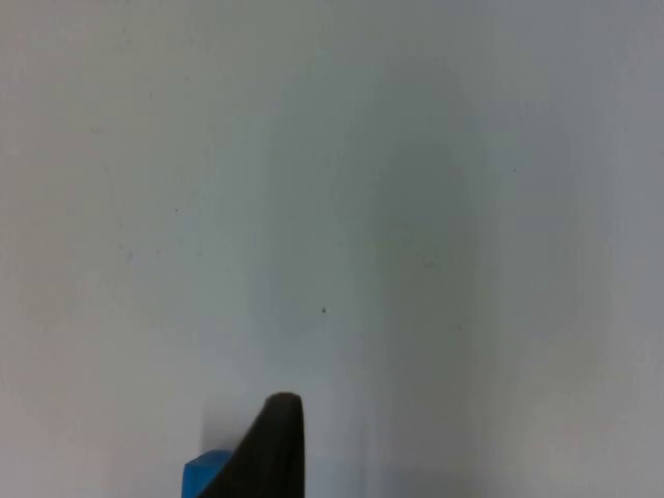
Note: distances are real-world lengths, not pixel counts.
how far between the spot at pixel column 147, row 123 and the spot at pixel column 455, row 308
That's roughly 0.206 m.
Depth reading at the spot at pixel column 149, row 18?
Its depth is about 0.382 m.
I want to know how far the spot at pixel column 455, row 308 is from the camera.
I'd estimate 0.345 m.
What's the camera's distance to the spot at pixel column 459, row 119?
Estimated at 0.363 m.
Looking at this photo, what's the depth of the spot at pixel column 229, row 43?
It's roughly 0.377 m from the lens.
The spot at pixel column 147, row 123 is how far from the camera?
The depth is 0.371 m.
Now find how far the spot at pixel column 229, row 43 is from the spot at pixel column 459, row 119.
Estimated: 0.143 m.
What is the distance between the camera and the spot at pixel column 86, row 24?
I'd estimate 0.383 m.
